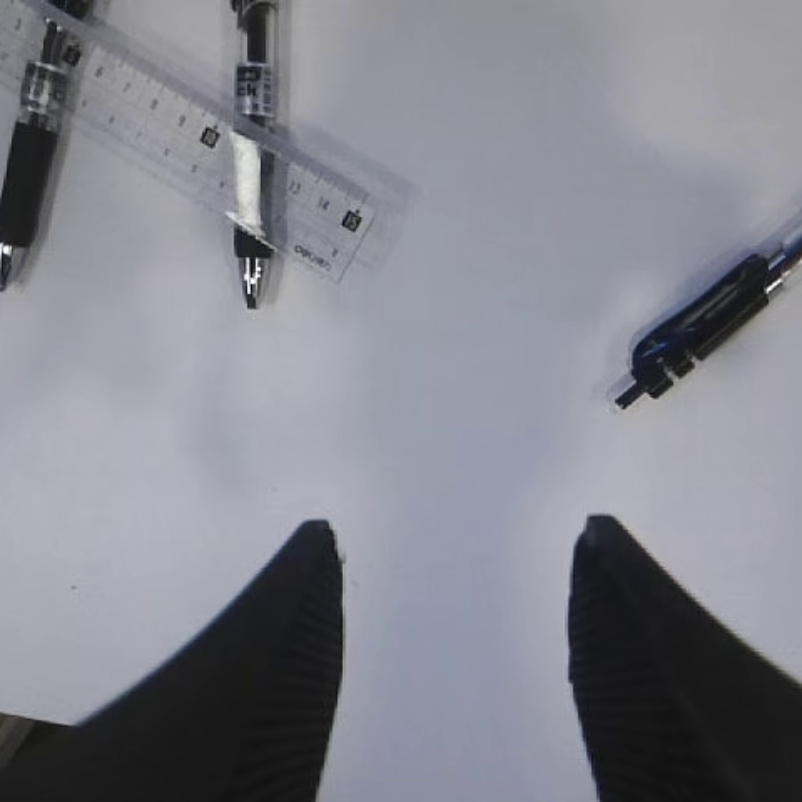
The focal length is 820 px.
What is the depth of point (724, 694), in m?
0.074
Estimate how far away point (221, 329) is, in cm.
26.4
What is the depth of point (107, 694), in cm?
28.5
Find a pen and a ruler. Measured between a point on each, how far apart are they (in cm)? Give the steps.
Pen: pixel (45, 82), depth ≈ 25.4 cm
Ruler: pixel (179, 132), depth ≈ 24.7 cm
Gap in the image plane ≈ 4.6 cm
Depth gap = 25.4 − 24.7 = 0.7 cm
Distance = √(gap in the image plane² + depth gap²) = √(4.6² + 0.7²) = 4.7 cm
